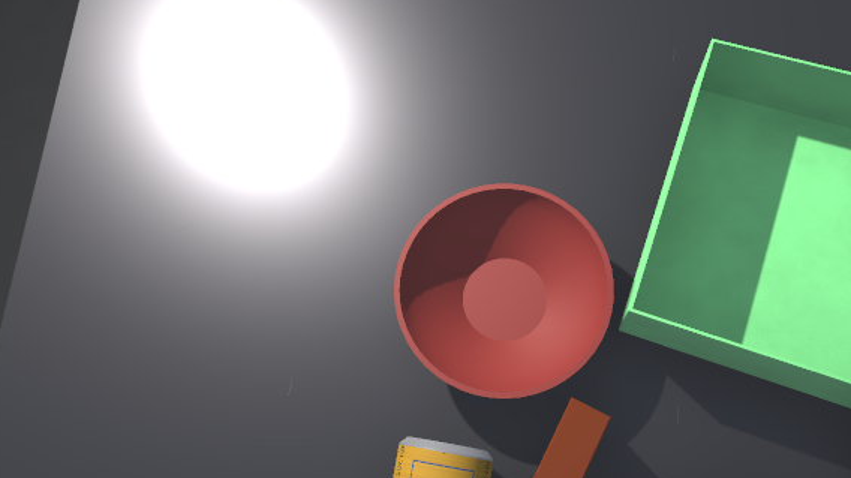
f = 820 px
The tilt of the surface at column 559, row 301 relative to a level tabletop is 38°.
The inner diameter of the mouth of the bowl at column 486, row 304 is 119 mm.
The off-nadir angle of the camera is 18°.
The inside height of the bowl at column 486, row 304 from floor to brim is 35 mm.
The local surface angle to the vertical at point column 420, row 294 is 44°.
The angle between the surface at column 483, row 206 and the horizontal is 51°.
